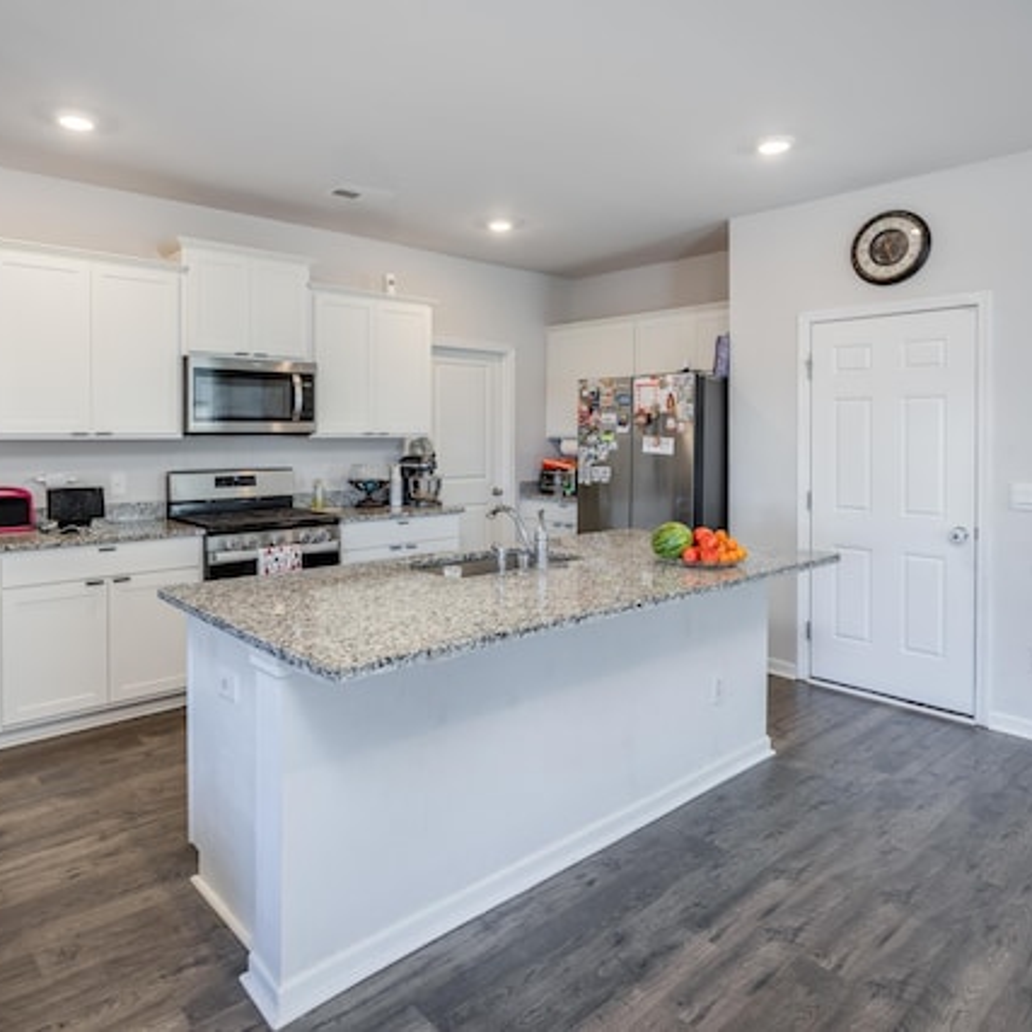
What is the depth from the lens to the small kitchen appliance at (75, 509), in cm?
407.0
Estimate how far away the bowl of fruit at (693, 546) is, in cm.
303.1
